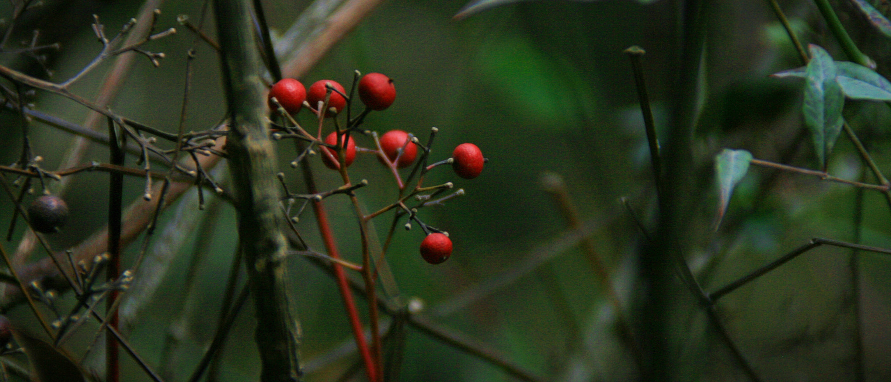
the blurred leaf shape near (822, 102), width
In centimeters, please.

1.0cm

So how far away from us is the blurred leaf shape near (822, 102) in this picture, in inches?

6.0in

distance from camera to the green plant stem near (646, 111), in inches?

5.0in

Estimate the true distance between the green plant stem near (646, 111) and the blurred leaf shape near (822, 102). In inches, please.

2.2in

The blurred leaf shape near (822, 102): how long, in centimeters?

2.9cm

